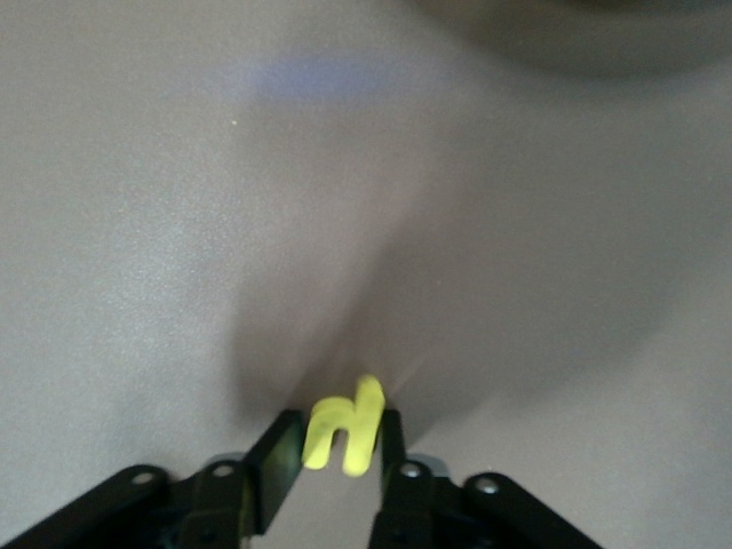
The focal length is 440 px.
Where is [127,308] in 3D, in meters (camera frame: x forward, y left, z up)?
(0.142, 0.078, -0.010)

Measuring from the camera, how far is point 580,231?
0.14 m

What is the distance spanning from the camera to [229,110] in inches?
5.11

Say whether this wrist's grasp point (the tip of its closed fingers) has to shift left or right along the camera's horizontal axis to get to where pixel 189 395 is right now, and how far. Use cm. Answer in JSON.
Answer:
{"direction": "left", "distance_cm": 5.0}

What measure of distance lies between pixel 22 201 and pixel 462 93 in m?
0.14

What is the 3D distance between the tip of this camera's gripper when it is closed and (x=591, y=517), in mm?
103

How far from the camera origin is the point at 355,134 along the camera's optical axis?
133 mm

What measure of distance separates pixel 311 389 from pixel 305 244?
0.165ft

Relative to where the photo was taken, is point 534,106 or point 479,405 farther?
point 479,405

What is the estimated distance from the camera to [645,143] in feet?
0.45

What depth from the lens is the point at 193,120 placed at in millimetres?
130

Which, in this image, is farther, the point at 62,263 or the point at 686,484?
the point at 686,484

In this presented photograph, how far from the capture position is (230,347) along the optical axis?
14.7 cm

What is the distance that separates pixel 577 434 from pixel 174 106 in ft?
0.57

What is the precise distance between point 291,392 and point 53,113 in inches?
4.40

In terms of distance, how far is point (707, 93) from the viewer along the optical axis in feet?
0.44

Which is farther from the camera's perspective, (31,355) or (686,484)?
(686,484)

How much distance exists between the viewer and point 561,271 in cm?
14.6

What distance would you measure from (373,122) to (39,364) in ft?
0.44

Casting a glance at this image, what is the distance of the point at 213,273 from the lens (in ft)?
0.46

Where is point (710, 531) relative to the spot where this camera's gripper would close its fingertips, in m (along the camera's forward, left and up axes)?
(0.009, -0.145, -0.041)

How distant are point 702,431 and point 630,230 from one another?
0.277 ft

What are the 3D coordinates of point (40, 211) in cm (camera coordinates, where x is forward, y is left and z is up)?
(13.4, 10.0, 2.0)

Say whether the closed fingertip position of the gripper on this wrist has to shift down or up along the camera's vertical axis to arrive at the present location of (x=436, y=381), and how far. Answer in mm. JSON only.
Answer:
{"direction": "up", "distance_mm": 23}

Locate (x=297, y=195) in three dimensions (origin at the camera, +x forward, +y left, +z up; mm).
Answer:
(136, 22, 25)
